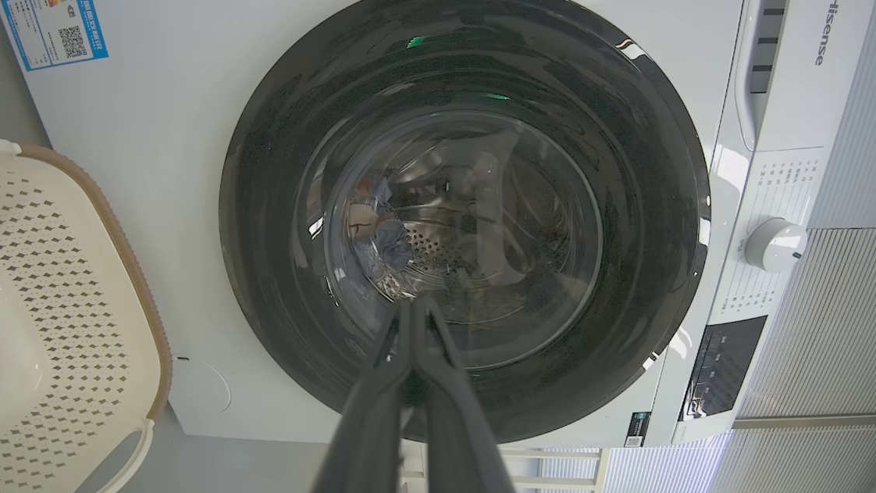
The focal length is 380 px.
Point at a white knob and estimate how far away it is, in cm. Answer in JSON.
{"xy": [774, 244], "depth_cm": 33.8}
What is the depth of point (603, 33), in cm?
26.9
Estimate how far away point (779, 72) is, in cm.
29.3
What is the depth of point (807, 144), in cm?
31.1
